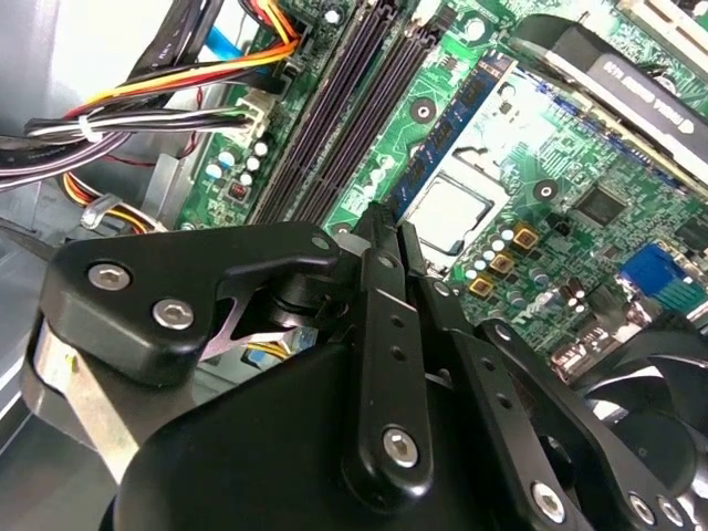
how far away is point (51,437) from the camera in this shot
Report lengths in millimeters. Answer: 227 mm.
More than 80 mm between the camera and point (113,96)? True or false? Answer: true
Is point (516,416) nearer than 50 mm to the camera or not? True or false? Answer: false
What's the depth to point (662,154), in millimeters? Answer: Maybe 137 mm.
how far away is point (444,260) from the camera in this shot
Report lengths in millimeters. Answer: Its depth is about 238 mm.
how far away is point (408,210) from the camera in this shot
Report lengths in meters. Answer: About 0.163 m.
